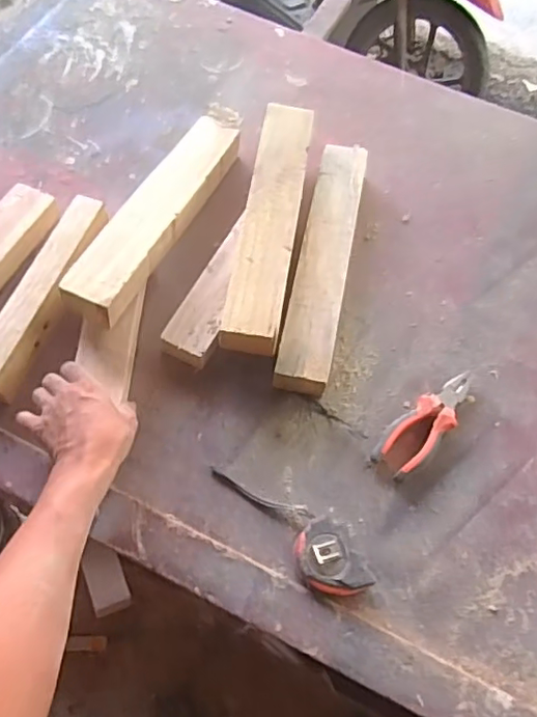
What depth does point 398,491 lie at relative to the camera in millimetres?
681

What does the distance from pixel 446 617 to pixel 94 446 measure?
15.63 inches

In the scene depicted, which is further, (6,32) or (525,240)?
(6,32)

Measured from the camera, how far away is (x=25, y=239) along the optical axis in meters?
0.770

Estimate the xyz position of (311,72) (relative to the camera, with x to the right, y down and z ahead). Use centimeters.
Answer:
(7.1, -47.2, 100.4)

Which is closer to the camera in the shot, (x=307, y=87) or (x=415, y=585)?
(x=415, y=585)

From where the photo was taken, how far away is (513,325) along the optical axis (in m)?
0.796

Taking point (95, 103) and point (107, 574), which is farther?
point (107, 574)

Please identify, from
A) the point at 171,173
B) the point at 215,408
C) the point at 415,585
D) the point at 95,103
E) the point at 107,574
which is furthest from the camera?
the point at 107,574

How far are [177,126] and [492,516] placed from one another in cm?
70.0

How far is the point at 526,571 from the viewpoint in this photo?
0.652 metres

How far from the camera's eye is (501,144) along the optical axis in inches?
36.99

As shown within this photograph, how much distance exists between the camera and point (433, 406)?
71.5 cm

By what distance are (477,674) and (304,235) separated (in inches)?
21.02

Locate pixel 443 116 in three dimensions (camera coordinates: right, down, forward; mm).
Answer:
(277, -382, 962)

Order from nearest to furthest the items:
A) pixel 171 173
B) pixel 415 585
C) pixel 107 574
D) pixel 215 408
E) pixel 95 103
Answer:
pixel 415 585 → pixel 215 408 → pixel 171 173 → pixel 95 103 → pixel 107 574

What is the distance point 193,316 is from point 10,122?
1.474ft

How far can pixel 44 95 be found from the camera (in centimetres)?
92.9

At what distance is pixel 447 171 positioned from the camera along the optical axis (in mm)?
900

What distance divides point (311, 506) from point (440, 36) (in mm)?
2265

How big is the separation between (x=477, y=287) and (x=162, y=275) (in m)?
0.424

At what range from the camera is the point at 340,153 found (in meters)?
0.862

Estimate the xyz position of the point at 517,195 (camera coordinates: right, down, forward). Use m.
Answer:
(0.366, -0.239, 0.893)
